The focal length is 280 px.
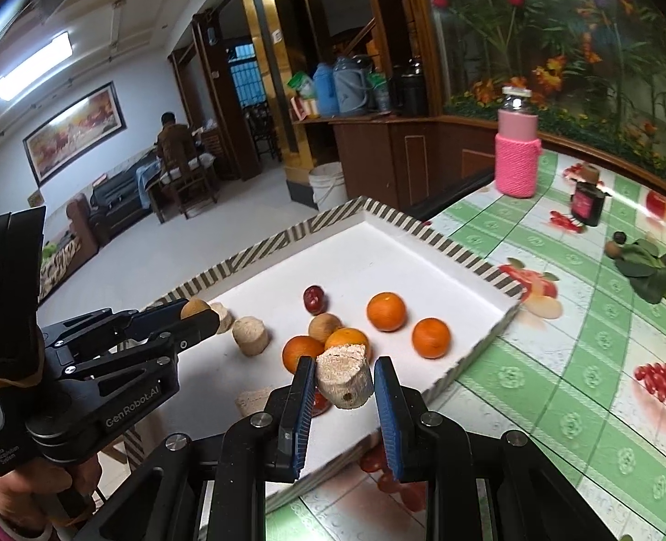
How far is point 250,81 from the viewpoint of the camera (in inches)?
150.13

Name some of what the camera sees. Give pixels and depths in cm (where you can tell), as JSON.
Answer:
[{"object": "pink bottle", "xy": [518, 156], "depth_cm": 34.8}, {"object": "small dark jar", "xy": [588, 206]}, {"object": "pale cut chunk", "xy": [343, 374], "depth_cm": 10.8}, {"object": "green checked desk", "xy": [567, 381], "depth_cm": 15.5}]

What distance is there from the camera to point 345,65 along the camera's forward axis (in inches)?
48.63

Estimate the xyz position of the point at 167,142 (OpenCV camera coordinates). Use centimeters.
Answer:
(-175.4, -140.2, 243.6)

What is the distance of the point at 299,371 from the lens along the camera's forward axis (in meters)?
0.104

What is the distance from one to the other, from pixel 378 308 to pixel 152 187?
3.606 metres

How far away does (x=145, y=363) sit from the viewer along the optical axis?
0.353 ft

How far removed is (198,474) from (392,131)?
4.828 feet

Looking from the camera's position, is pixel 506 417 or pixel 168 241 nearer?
pixel 506 417

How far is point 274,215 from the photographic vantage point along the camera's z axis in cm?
233.3

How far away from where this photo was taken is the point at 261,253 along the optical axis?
11.69 inches

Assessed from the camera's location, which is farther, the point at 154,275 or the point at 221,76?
the point at 221,76

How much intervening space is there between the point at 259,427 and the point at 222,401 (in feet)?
0.500

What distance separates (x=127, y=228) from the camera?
337.3cm

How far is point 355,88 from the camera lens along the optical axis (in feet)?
4.171

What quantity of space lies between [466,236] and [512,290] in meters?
0.138

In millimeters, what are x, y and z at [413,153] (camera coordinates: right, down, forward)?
(409, -610, 1336)

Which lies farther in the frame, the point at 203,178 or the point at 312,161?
the point at 203,178
